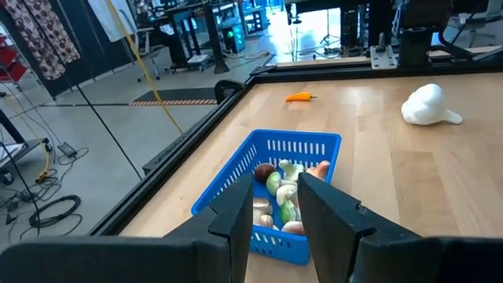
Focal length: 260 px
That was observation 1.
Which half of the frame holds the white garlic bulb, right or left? right
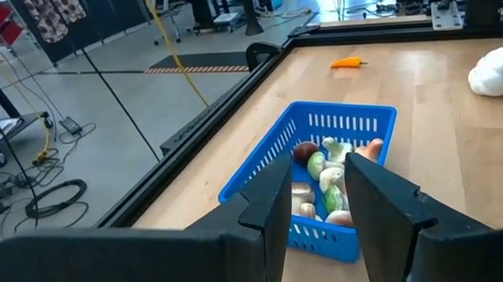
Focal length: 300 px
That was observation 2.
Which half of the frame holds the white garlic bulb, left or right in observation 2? right
